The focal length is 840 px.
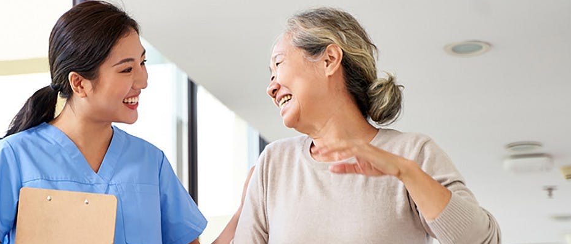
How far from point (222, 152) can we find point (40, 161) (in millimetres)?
2737

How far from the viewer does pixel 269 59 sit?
11.7 feet

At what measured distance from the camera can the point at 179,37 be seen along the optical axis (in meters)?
3.26

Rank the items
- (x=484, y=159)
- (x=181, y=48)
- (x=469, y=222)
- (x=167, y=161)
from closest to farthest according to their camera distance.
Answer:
(x=469, y=222), (x=167, y=161), (x=181, y=48), (x=484, y=159)

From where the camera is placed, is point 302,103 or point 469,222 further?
point 302,103

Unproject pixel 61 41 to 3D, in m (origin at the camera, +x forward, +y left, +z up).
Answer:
(1.76, 0.47, 0.17)

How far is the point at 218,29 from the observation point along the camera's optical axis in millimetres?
3186

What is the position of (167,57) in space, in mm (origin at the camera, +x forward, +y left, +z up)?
(3501, 496, 271)

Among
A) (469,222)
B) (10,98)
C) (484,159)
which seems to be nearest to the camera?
(469,222)

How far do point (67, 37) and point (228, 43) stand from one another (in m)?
1.64

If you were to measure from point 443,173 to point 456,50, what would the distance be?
2.11 metres

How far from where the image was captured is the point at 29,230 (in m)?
1.64

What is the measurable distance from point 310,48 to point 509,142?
402 centimetres

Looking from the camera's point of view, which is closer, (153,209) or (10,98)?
(153,209)

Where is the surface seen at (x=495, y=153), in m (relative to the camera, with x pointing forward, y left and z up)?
(5.70, -1.43, -0.21)

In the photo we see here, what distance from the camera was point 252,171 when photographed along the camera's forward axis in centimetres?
179

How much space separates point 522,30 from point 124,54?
1989mm

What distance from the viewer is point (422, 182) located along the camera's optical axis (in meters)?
1.35

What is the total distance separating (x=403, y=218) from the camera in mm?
1489

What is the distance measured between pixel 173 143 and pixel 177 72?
345mm

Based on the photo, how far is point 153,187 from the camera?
6.05 feet

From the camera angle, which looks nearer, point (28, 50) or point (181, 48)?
point (28, 50)

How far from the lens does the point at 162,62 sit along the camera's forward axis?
3.69m
